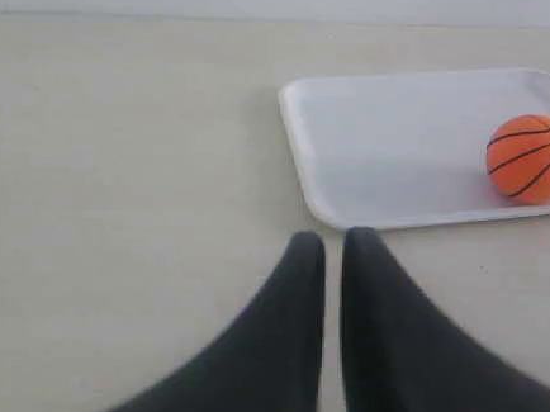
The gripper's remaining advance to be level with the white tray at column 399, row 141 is 35 cm.
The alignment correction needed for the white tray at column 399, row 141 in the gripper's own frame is 5 cm right and 10 cm down.
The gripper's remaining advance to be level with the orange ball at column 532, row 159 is 27 cm.
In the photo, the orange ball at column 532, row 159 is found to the right of the gripper.
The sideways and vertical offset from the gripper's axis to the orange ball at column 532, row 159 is 13 cm right and 8 cm down.
